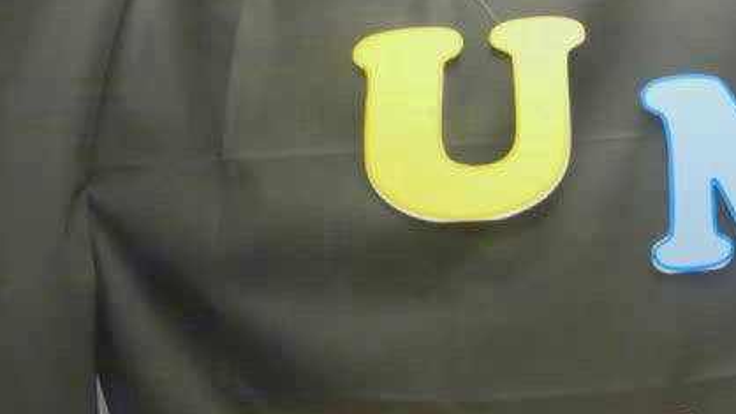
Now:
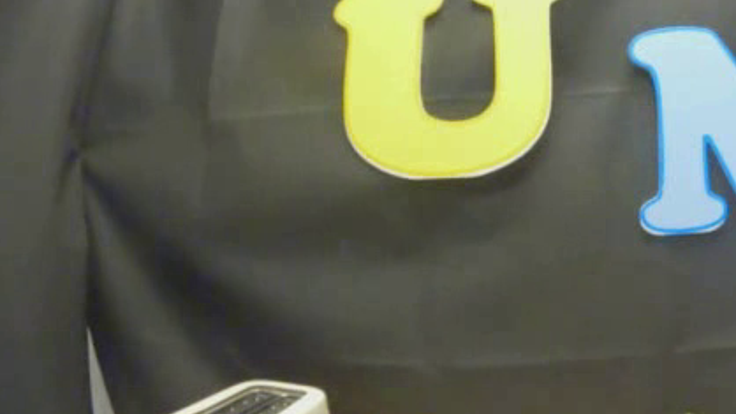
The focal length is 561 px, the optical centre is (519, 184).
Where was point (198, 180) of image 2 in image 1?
[213, 217]
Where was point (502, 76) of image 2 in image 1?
[522, 123]
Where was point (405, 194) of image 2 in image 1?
[426, 235]
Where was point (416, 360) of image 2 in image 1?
[437, 395]
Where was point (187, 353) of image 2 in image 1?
[203, 389]
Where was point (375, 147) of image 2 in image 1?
[398, 190]
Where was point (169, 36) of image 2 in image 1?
[180, 69]
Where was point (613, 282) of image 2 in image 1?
[626, 318]
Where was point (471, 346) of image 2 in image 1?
[492, 380]
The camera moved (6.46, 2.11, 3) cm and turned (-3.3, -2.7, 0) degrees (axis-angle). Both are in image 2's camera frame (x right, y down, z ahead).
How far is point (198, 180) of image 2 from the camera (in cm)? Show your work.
In image 1: (213, 217)
Lens distortion: too large to triangulate
Estimated depth ≈ 80.7 cm
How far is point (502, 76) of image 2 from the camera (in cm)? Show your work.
In image 1: (522, 123)
Lens distortion: too large to triangulate
Estimated depth ≈ 78.0 cm
